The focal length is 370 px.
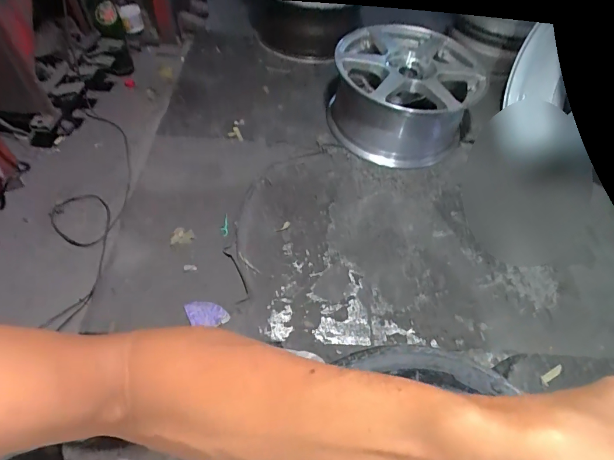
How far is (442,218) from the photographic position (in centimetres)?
102.2

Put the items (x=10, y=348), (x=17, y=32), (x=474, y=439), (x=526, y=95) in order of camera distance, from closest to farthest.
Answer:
(x=474, y=439), (x=10, y=348), (x=17, y=32), (x=526, y=95)

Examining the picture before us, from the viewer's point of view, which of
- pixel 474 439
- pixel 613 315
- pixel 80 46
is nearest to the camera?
pixel 474 439

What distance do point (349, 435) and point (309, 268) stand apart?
2.293 ft

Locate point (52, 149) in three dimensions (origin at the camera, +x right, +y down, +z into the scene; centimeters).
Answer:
(-72.2, -22.8, 104.0)

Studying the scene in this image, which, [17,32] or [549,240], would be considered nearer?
[17,32]

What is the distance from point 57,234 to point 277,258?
1.741 ft

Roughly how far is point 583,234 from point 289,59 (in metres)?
1.180

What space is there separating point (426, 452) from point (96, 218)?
947 millimetres

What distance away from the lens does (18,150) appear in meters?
0.998

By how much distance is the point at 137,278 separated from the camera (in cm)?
84.5

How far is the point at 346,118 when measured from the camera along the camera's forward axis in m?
1.135

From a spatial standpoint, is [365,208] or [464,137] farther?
[464,137]

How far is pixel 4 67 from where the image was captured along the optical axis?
0.843m

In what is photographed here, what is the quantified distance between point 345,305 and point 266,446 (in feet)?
2.106

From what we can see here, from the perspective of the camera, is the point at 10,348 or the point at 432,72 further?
the point at 432,72

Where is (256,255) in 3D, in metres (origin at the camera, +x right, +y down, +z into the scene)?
(-0.121, 0.062, 0.880)

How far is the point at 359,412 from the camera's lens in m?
0.185

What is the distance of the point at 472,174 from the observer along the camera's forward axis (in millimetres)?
1164

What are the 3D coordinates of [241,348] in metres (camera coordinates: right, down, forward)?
(-0.042, 0.077, 0.238)

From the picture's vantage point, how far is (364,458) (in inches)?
7.14

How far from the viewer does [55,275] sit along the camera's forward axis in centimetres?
84.1

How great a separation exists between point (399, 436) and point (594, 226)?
1.179 m
